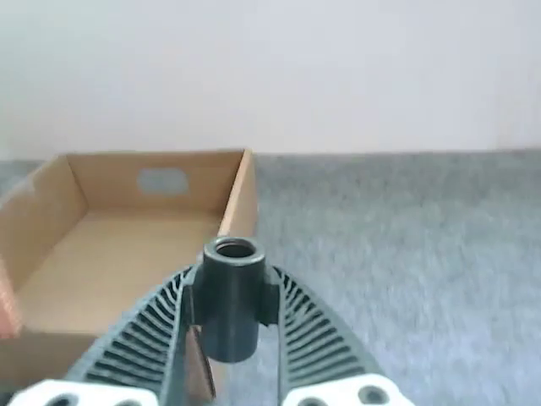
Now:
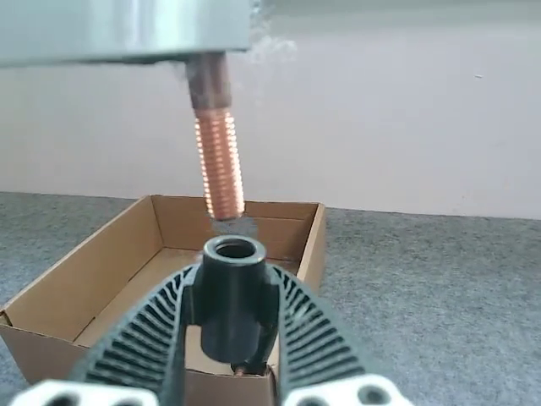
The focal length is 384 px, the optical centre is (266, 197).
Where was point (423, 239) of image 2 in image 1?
[353, 179]
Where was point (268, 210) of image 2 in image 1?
[195, 163]
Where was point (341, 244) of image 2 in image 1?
[273, 191]
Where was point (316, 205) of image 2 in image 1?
[242, 150]
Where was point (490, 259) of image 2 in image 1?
[413, 192]
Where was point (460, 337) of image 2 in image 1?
[383, 270]
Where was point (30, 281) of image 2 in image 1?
out of view
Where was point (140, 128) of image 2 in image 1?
[47, 80]
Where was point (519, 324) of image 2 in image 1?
[436, 251]
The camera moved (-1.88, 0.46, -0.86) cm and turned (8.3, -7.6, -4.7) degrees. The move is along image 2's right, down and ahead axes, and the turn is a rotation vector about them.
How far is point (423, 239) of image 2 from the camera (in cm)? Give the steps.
Match in image 1: (353, 179)
Lens distortion: small
Without the rotation = (353, 179) rotated by (-8.3, 7.6, 4.7) degrees = (408, 245)
Parallax in x = 408 - 423 = -15 px
Pixels from centre = 408 - 266 = 142 px
Depth = (focal length × move right - pixels from centre × move ahead) / parallax = (384 × (-1.88) - 142 × (-0.86)) / (-15) = (-721.92 - (-122.12)) / (-15) = -599.8 / (-15) = 40.0 cm
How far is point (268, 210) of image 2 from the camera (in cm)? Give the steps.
Match in image 1: (195, 163)
Lens distortion: small
Without the rotation = (195, 163) rotated by (-8.3, 7.6, 4.7) degrees = (248, 215)
Parallax in x = 248 - 268 = -20 px
Pixels from centre = 248 - 266 = -18 px
Depth = (focal length × move right - pixels from centre × move ahead) / parallax = (384 × (-1.88) - (-18) × (-0.86)) / (-20) = (-721.92 - 15.48) / (-20) = -737.4 / (-20) = 36.9 cm
